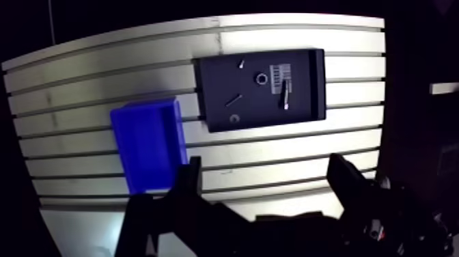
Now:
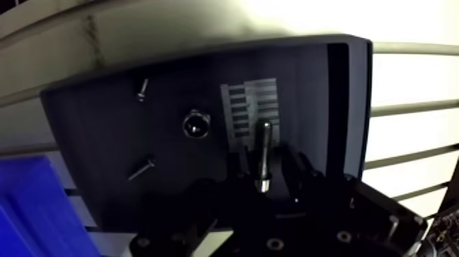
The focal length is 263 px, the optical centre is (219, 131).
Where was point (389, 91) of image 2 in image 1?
[336, 71]
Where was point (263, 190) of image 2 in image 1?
[285, 108]
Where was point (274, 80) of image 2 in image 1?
[290, 64]
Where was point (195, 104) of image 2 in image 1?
[260, 71]
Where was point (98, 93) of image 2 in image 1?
[220, 65]
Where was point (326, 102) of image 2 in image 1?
[309, 74]
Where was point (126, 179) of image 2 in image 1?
[224, 106]
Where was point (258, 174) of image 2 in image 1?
[283, 101]
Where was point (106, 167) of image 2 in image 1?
[216, 99]
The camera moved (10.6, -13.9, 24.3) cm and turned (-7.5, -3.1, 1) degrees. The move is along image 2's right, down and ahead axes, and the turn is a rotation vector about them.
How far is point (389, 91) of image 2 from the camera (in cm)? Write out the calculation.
In image 1: (336, 71)
Lens distortion: too large to triangulate
Estimated depth ≈ 16.9 cm
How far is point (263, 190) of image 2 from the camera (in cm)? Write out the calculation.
In image 1: (285, 108)
Lens distortion: small
Corrected for the turn = (285, 108) rotated by (7.5, 3.1, -1) degrees = (301, 71)
Parallax in y = 71 - 190 = -119 px
Pixels from centre = 71 - 131 = -60 px
Depth = (focal length * move down - pixels from centre * move ahead) / parallax = (263 * (-13.9) - (-60) * 24.3) / (-119) = (-3655.7 - (-1458)) / (-119) = -2197.7 / (-119) = 18.5 cm
